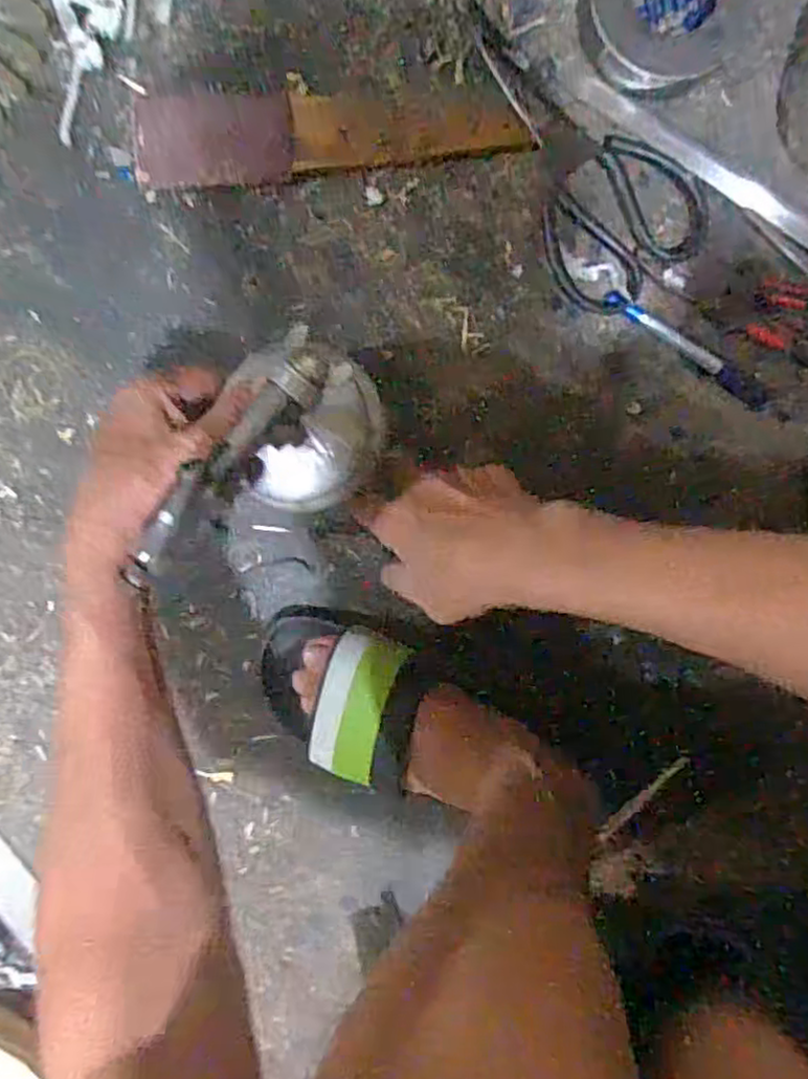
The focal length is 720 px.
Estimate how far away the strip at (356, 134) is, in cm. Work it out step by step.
Edges: (134, 142), (523, 121)
Real size ≈ 26.2 cm
Size in the image = √((523 - 134)² + (142 - 121)²) = 390 px
Distance = focal length · real size / size in the image = 720 · 26.2 / 390 = 48.4 cm
